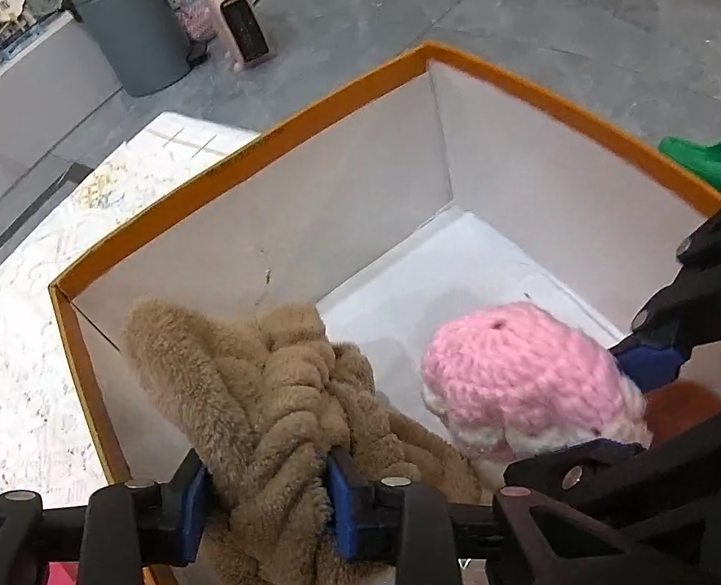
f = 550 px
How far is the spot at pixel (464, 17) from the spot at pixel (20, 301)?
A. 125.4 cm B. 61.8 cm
A

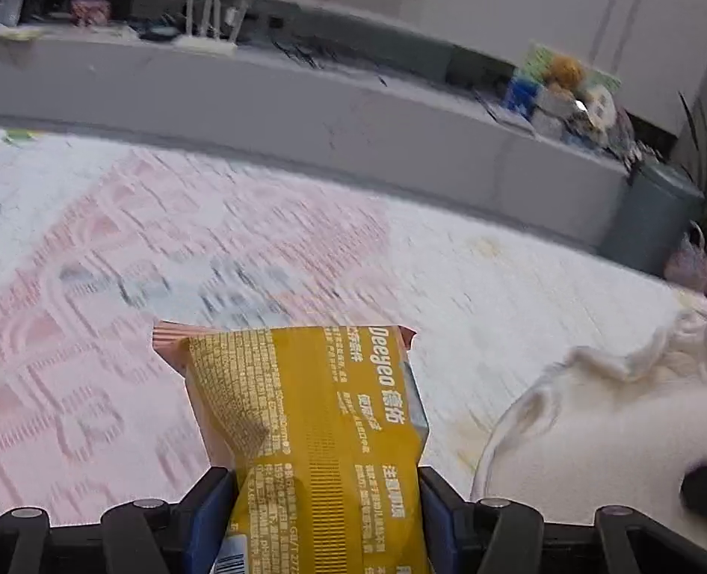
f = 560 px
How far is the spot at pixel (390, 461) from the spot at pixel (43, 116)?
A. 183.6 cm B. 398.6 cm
A

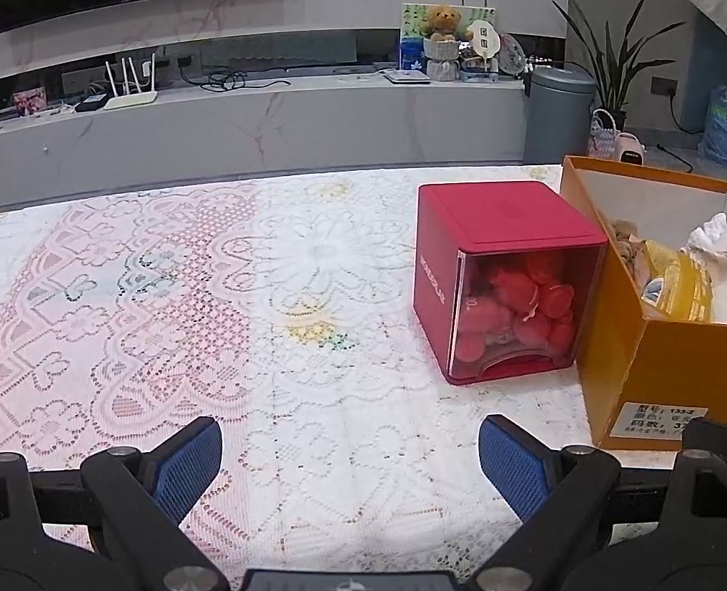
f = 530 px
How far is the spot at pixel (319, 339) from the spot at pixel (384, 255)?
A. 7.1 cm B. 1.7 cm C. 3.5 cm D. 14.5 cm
D

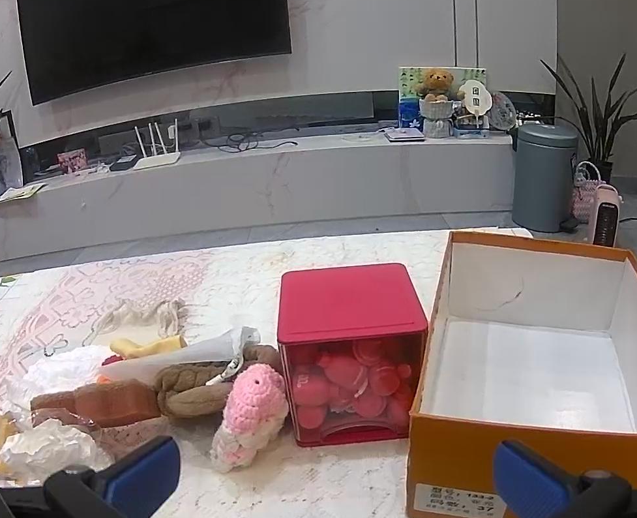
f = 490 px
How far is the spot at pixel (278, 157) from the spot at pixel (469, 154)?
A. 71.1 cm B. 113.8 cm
A

